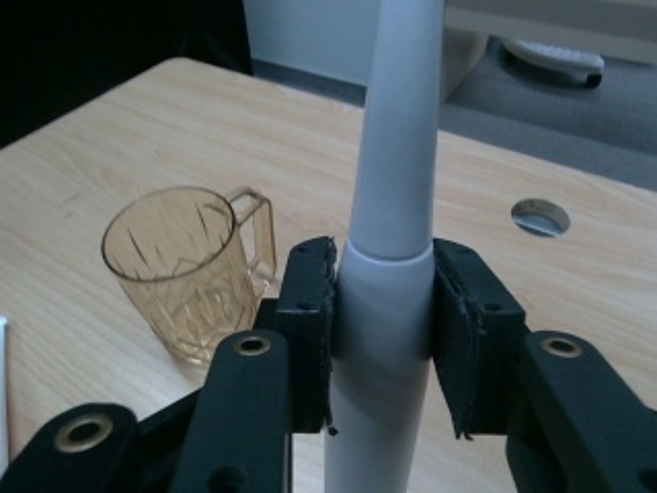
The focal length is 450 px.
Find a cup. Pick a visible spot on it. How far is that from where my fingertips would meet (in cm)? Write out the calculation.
Where the fingertips would meet: at (375, 272), depth ~ 11.2 cm
Cup: at (194, 280), depth ~ 24.1 cm
Ahead = object depth - fingertip depth = 24.1 - 11.2 = 12.9 cm
Right of the fingertips ~ -8.8 cm
Down from the fingertips ~ 1.2 cm
Straight-line distance = sqrt(ahead**2 + right**2 + down**2) = sqrt(12.9**2 + (-8.8)**2 + 1.2**2) = 15.7 cm
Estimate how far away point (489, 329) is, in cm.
7.3
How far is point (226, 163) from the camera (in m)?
0.465
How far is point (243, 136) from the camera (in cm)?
50.0
